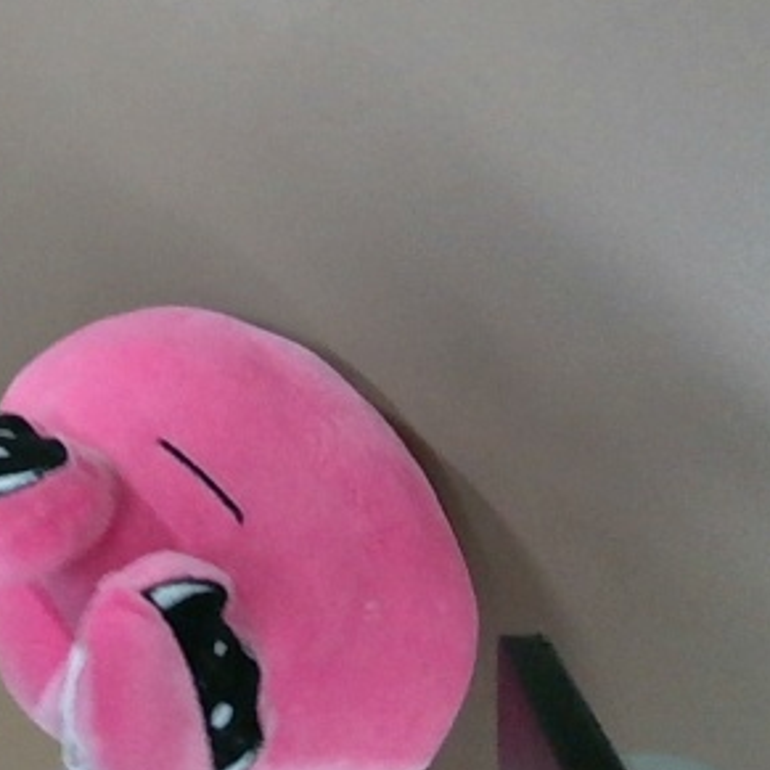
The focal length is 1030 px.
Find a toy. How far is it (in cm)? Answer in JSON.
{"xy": [207, 554], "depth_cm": 27.4}
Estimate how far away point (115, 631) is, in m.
0.231
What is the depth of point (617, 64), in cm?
37.3
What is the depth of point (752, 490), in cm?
34.2
